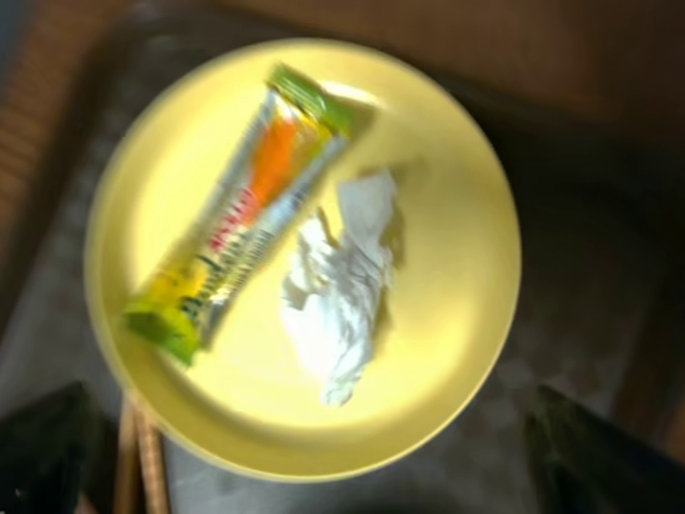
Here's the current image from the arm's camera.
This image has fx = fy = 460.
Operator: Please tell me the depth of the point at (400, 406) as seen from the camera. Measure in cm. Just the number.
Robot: 19.8
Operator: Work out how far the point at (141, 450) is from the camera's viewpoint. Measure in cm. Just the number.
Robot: 21.2
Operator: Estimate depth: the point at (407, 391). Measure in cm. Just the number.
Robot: 20.0
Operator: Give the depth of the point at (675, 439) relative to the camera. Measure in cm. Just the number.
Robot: 19.7
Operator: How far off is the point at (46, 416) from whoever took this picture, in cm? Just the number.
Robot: 7.2
